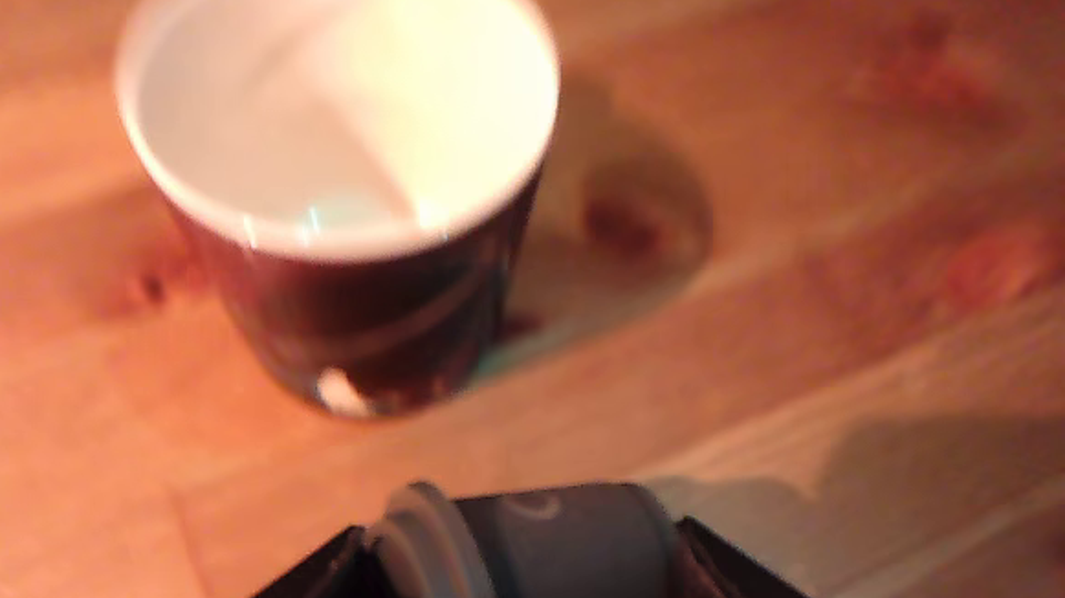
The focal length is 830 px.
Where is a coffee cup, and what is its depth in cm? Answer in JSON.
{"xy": [338, 155], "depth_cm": 22.0}
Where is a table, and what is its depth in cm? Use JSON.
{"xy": [41, 468], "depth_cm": 20.1}
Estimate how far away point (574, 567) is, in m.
0.11
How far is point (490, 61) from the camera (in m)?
0.18
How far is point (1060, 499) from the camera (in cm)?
21.5
